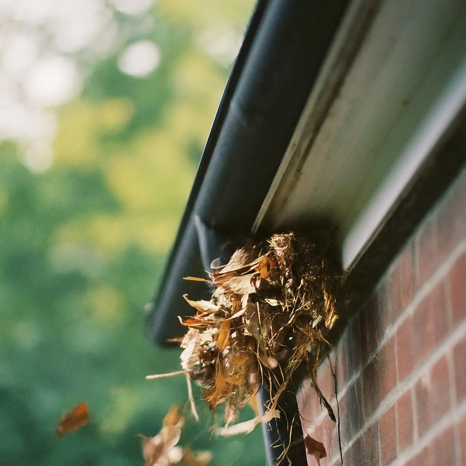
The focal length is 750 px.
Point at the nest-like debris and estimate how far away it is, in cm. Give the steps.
Pixel: (262, 319)
Opposite edges: (205, 398), (324, 237)
Size in pixels = sqrt((324 - 205)^2 + (398 - 237)^2) = 200 px
Real size: about 25.4 cm
Distance = focal length * real size / size in pixels = 750 * 25.4 / 200 = 95.2 cm
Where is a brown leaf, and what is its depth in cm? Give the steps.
Pixel: (236, 284)
Opposite edges: (214, 281), (253, 286)
Size in pixels = sqrt((253 - 214)^2 + (286 - 281)^2) = 39 px
Real size: about 5.0 cm
Distance = focal length * real size / size in pixels = 750 * 5.0 / 39 = 96.2 cm
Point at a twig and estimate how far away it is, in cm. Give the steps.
Pixel: (191, 397)
Opposite edges: (186, 372), (196, 422)
Size in pixels = sqrt((196 - 186)^2 + (422 - 372)^2) = 51 px
Real size: about 6.7 cm
Distance = focal length * real size / size in pixels = 750 * 6.7 / 51 = 98.5 cm
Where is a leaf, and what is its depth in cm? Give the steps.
Pixel: (248, 424)
Opposite edges: (217, 434), (279, 413)
Size in pixels = sqrt((279 - 217)^2 + (434 - 413)^2) = 65 px
Real size: about 8.3 cm
Distance = focal length * real size / size in pixels = 750 * 8.3 / 65 = 95.8 cm
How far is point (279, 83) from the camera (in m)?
0.835
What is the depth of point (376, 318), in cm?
88.6
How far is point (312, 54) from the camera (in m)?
0.802
